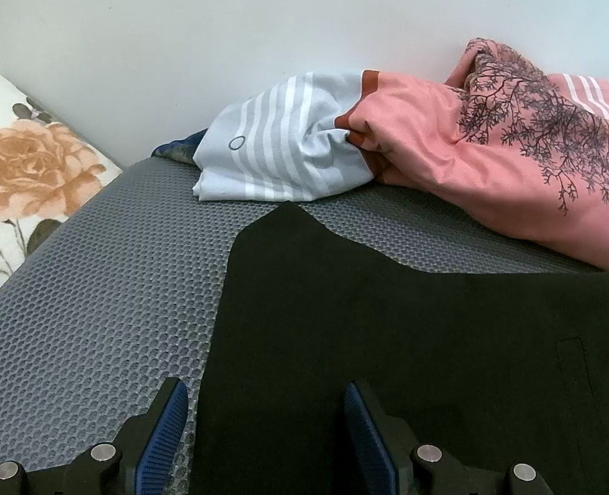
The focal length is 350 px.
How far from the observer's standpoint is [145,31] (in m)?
0.335

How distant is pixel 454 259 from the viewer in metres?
0.236

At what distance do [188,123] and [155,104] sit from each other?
0.055 meters

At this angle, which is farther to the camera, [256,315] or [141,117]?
[141,117]

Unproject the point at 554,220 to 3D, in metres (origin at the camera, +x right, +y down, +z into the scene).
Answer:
(0.196, -0.029, 0.219)

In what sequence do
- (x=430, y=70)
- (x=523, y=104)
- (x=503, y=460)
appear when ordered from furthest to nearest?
1. (x=430, y=70)
2. (x=523, y=104)
3. (x=503, y=460)

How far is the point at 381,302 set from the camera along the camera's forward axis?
15.3 centimetres

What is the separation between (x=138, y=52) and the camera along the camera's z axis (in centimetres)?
35.2

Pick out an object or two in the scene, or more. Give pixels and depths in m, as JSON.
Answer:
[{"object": "black pants", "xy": [431, 364], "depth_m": 0.132}]

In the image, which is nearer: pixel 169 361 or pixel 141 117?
pixel 169 361

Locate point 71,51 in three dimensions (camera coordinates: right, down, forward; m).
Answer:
(-0.304, -0.288, 0.341)

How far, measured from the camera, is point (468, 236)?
10.31 inches

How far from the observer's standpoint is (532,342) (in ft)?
0.448

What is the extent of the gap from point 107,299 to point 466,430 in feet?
0.649

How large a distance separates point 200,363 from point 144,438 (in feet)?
0.270

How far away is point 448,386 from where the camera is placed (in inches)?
4.92

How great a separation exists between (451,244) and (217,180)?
0.193 meters

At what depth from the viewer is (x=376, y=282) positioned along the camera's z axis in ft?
0.532
